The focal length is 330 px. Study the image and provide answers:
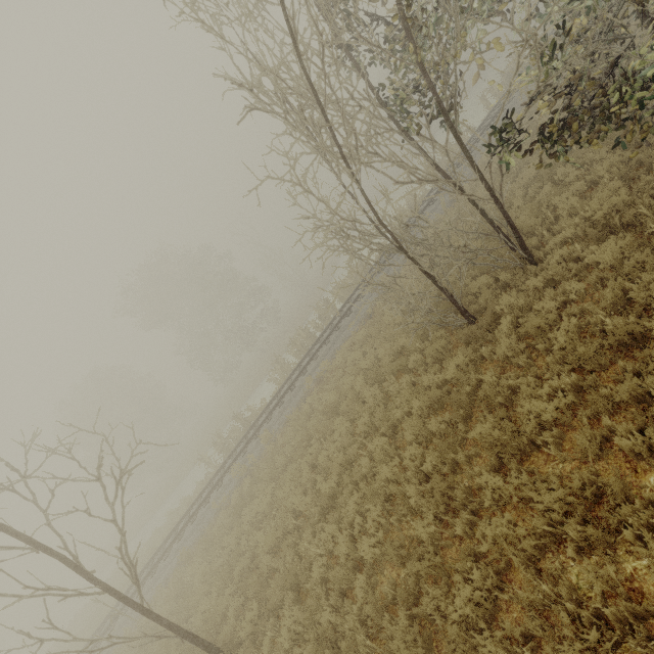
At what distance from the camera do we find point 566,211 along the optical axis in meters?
8.02

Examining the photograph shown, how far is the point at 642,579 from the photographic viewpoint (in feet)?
11.0

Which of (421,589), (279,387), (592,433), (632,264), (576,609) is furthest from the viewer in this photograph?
(279,387)

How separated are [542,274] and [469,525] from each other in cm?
536

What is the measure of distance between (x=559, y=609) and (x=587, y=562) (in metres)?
0.57

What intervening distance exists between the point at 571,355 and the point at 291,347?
17497 mm

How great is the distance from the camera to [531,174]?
35.3 ft

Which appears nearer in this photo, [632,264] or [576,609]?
[576,609]

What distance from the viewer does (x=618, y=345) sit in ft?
16.2

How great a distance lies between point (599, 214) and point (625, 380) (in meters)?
4.03

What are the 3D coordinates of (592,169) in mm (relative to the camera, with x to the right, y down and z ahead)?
(6855, -4081, 8453)

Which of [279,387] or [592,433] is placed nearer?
[592,433]

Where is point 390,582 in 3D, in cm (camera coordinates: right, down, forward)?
(108, 435, 555)

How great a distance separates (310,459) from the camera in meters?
10.6

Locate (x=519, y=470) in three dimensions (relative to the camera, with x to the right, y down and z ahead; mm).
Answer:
(2957, 2204, 5020)

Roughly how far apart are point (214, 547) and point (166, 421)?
31206 mm

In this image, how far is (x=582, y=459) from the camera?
451 centimetres

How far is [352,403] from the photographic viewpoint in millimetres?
11195

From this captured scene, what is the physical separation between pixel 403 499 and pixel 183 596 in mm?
9646

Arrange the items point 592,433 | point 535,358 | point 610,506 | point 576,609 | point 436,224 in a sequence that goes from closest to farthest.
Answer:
point 576,609
point 610,506
point 592,433
point 535,358
point 436,224

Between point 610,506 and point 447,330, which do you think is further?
point 447,330
